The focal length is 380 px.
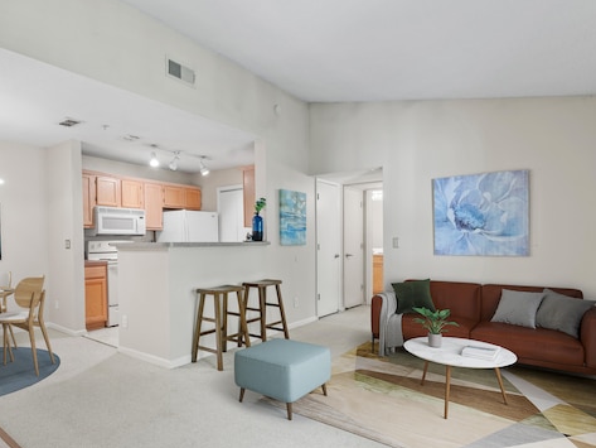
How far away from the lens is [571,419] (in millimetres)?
2614

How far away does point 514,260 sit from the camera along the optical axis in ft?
13.3

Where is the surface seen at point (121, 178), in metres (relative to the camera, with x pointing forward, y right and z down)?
(5.54, -2.69, -0.69)

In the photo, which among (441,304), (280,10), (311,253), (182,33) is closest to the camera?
(280,10)

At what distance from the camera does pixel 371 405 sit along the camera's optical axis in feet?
8.88

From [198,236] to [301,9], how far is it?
4141mm

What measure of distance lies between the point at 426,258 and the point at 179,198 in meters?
4.16

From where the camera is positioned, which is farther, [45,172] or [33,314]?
[45,172]

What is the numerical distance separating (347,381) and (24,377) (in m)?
2.79

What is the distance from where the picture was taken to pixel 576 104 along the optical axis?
3.84 metres

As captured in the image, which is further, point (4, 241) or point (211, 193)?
point (211, 193)

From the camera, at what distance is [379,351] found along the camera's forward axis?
3816mm

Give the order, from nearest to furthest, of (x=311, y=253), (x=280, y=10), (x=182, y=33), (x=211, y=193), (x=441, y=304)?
(x=280, y=10) < (x=182, y=33) < (x=441, y=304) < (x=311, y=253) < (x=211, y=193)

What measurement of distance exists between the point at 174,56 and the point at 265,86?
4.61 ft

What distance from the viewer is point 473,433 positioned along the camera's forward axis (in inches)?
93.6

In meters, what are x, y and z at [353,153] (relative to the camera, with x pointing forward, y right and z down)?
(5.05, 0.69, -0.91)

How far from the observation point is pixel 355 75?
157 inches

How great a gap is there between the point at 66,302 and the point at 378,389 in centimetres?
400

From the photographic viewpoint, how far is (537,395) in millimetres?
2982

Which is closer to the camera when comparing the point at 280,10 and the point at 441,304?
the point at 280,10

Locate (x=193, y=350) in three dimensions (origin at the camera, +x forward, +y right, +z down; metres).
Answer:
(3.56, -1.03, 1.23)

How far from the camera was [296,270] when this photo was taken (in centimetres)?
505

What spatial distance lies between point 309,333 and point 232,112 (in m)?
2.76
